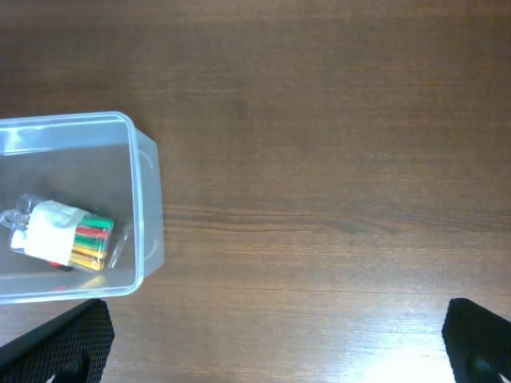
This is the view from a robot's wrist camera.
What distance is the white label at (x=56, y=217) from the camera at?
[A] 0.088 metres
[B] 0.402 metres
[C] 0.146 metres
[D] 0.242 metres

[B]

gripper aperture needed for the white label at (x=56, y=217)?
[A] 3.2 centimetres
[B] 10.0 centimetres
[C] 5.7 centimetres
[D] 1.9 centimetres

[C]

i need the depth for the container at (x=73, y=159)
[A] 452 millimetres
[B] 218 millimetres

[A]

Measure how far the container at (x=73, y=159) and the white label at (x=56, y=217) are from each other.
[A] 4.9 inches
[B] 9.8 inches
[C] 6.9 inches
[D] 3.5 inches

[D]

